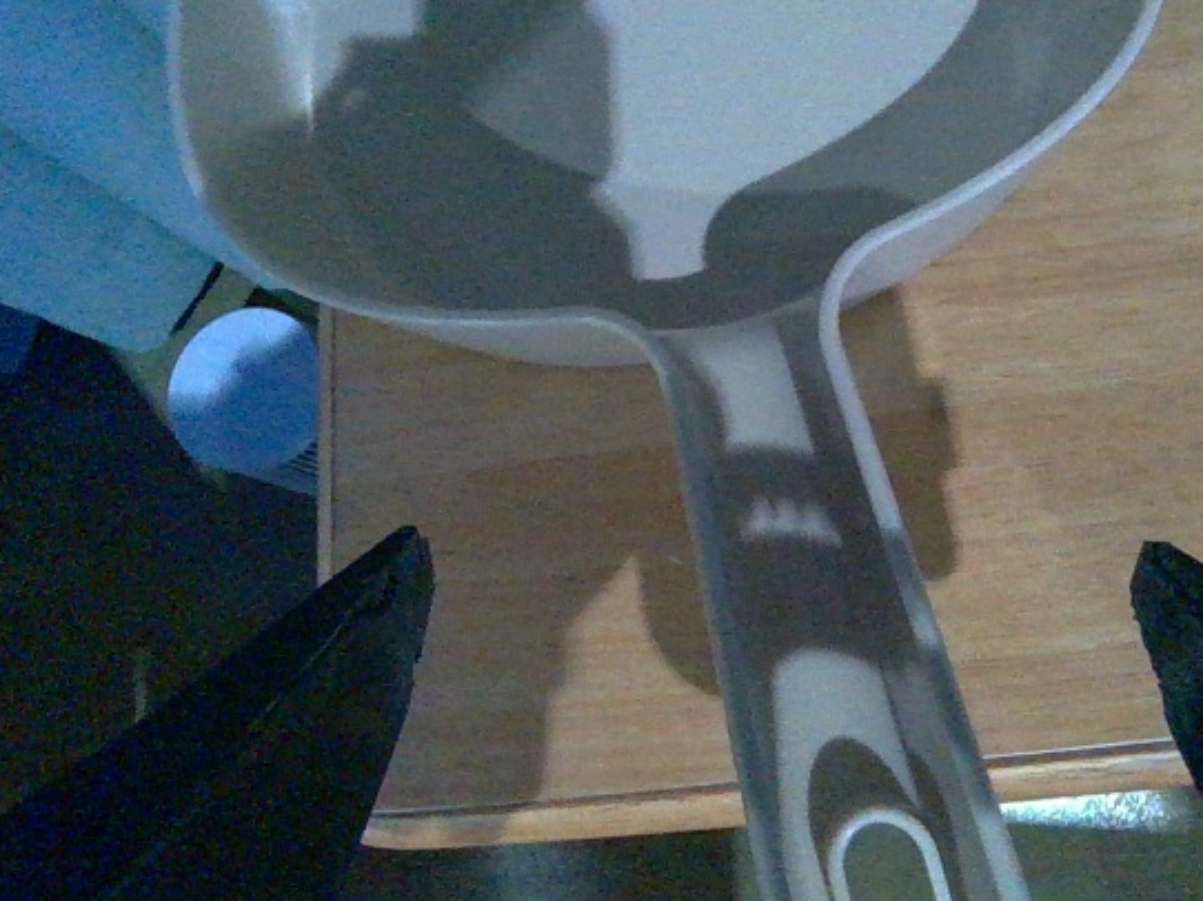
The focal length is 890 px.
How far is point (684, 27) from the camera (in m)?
0.240
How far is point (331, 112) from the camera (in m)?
0.236
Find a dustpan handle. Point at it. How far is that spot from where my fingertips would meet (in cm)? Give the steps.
Where the fingertips would meet: pixel (780, 567), depth ≈ 10.2 cm
Dustpan handle: pixel (853, 744), depth ≈ 11.9 cm
Ahead = object depth − fingertip depth = 11.9 − 10.2 = 1.7 cm
Right of the fingertips ≈ 1.2 cm
Down from the fingertips ≈ 2.8 cm
Distance = √(ahead² + right² + down²) = √(1.7² + 1.2² + 2.8²) = 3.5 cm
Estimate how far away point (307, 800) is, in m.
0.077
